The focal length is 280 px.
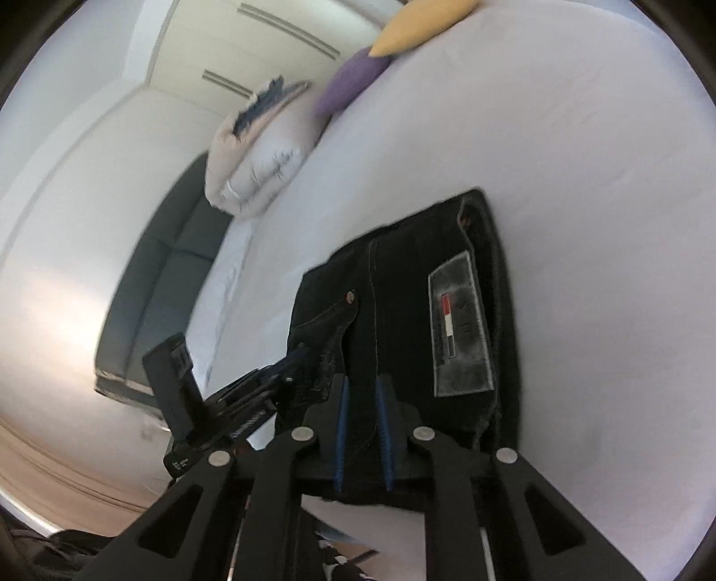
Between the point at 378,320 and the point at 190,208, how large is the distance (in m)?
1.978

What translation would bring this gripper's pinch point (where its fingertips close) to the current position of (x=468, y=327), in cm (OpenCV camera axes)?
(5.5, -2.7, 0.1)

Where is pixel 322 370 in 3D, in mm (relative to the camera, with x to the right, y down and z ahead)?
(-28, 52, 224)

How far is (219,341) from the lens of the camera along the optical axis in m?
1.001

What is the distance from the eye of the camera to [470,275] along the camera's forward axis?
13.6 cm

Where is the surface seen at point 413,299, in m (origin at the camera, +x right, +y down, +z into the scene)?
(0.036, -0.005, 0.170)

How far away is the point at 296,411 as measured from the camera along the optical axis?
0.754 feet

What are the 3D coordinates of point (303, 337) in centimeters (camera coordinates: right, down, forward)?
(-5.0, 2.8, 25.6)

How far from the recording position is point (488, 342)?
123mm

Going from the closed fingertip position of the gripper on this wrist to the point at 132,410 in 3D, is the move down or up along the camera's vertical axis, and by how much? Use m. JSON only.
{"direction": "down", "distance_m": 0.588}

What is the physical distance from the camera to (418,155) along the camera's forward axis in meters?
0.305

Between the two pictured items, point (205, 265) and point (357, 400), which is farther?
point (205, 265)

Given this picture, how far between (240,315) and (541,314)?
82.2cm

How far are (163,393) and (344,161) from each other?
1.826ft

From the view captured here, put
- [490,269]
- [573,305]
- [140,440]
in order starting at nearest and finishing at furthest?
[573,305] < [490,269] < [140,440]

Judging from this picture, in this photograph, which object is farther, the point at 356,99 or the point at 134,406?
the point at 134,406

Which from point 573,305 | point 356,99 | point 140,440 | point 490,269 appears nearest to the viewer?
point 573,305

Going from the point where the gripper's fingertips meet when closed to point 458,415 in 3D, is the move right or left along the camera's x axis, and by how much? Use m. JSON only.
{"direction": "right", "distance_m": 0.049}

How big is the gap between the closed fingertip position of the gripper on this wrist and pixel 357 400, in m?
0.057

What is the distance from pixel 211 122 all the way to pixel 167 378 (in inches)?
121.61

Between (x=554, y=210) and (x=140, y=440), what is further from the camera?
(x=140, y=440)

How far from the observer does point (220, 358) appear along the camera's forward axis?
84.9 centimetres

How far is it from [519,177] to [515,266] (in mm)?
80

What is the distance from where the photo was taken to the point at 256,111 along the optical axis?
931 millimetres

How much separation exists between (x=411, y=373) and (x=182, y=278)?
5.810 ft

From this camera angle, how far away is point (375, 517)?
15.2 cm

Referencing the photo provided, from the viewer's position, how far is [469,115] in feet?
0.807
